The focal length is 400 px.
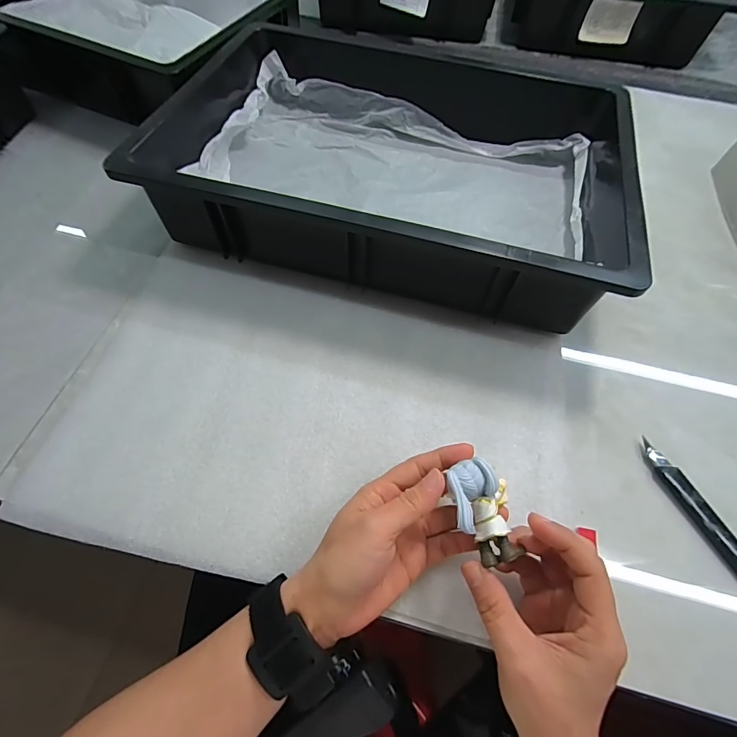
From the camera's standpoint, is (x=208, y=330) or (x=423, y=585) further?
(x=208, y=330)

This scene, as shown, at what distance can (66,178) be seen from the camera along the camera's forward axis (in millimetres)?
475

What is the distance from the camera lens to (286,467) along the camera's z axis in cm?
30.8

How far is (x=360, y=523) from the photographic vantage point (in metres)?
0.236

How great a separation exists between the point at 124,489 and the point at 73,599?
4.664 ft

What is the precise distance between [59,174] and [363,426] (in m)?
0.485

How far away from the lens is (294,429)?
0.324 meters

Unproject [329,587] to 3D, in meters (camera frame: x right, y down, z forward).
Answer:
(-0.022, 0.123, 0.224)

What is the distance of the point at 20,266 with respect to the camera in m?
0.417

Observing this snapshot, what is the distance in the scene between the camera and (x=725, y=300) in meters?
0.409

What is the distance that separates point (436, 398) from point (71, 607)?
1.576 m

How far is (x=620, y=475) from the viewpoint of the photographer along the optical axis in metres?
0.318

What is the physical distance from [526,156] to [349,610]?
53.8cm

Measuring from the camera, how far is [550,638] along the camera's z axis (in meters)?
0.217

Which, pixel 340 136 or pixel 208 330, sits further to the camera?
pixel 340 136

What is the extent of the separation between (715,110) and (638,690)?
2.504 ft

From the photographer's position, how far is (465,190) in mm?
473

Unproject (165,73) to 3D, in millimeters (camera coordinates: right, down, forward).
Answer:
(-217, -316, 425)

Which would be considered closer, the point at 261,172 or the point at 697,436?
the point at 697,436

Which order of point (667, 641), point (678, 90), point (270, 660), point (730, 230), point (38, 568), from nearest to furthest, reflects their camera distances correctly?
1. point (270, 660)
2. point (667, 641)
3. point (730, 230)
4. point (678, 90)
5. point (38, 568)

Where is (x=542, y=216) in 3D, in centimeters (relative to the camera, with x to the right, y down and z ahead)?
(19.8, -17.3, 45.3)

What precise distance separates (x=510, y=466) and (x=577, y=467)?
56 millimetres

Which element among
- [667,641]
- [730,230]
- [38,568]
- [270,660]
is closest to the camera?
[270,660]
